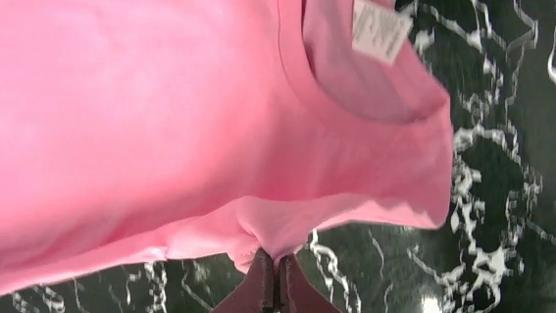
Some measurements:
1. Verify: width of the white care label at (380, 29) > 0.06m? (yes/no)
no
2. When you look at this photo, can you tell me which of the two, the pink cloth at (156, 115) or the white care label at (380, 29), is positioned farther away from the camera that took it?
the pink cloth
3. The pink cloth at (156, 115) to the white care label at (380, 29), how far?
18.8cm
